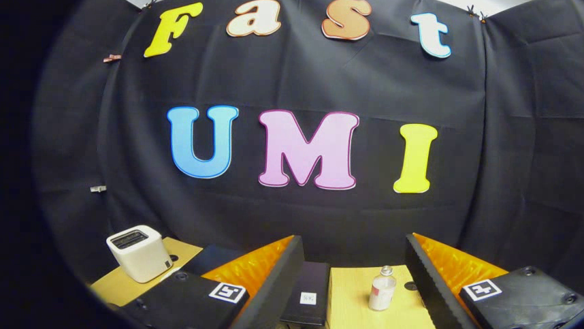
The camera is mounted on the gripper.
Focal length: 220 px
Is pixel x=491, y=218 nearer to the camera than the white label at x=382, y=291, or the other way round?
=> The white label at x=382, y=291 is nearer the lens.
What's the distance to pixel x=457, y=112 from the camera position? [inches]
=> Around 28.7 inches.
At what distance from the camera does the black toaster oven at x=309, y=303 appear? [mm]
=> About 322 millimeters from the camera.
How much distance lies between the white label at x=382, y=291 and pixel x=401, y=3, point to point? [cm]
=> Around 124.3 centimeters, point to point.
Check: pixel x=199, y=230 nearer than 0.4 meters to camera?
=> Nope.
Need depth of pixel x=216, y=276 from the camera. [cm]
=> It's about 9.9 centimeters away.
